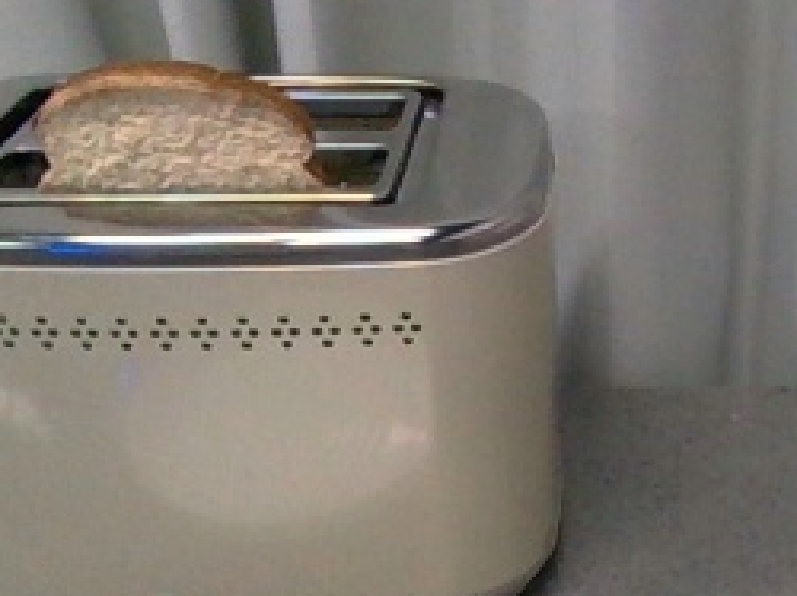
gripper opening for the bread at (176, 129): 4.7 centimetres
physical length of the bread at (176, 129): 9.3 centimetres
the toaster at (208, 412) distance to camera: 44.1 centimetres
